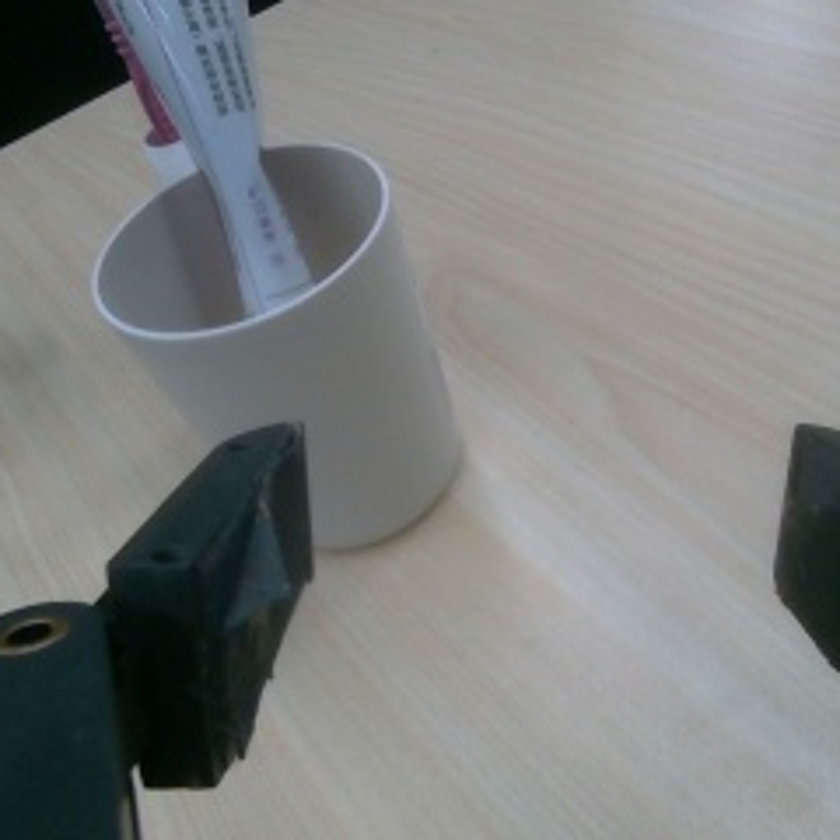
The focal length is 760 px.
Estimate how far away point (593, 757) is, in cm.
18.5
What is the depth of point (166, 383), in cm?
18.2
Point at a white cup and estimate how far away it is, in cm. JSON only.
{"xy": [323, 365], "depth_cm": 17.8}
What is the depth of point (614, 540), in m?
0.22
